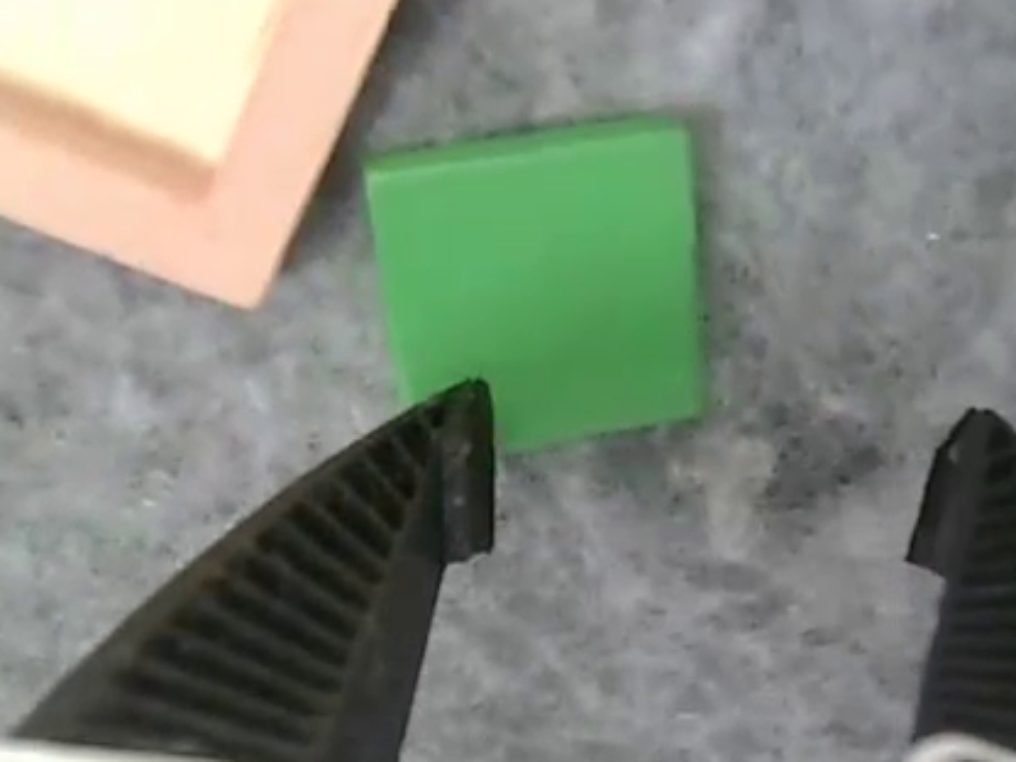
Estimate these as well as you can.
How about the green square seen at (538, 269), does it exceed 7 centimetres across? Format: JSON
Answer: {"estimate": false}
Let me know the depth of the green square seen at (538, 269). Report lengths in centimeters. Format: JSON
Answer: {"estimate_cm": 12}
